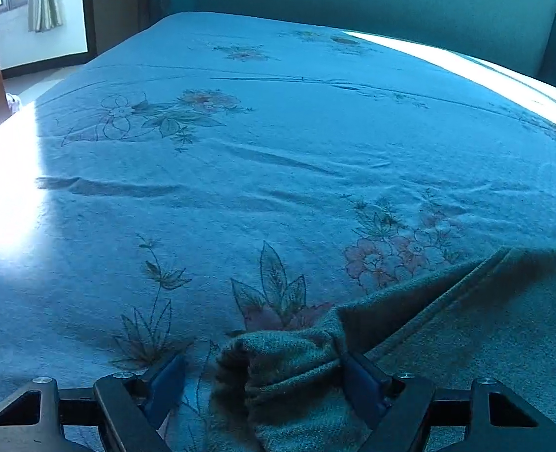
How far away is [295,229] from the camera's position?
201 mm

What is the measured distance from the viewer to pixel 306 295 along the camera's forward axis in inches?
6.62

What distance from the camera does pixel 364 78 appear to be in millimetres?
456

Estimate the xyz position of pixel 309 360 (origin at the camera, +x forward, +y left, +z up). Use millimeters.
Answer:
(122, -11, -46)

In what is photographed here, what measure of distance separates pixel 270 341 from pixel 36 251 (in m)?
0.137

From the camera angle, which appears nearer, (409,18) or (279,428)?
(279,428)

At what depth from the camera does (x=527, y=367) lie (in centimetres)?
13.7

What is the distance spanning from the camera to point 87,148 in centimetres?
24.7

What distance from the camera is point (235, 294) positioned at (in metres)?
0.163

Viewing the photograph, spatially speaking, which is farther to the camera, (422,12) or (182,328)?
(422,12)

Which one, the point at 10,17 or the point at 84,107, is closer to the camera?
the point at 84,107

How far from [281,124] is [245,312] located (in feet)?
0.634

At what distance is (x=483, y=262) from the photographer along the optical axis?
176 millimetres

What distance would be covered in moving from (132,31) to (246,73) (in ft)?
3.548

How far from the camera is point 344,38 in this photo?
73.1 centimetres

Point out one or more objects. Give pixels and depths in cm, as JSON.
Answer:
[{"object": "pants", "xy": [285, 373], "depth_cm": 11.9}, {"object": "floral sheet", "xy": [265, 167], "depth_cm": 24.6}]

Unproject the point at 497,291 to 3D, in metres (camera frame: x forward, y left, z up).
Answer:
(0.165, -0.114, -0.030)

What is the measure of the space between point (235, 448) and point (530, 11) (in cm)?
181.3
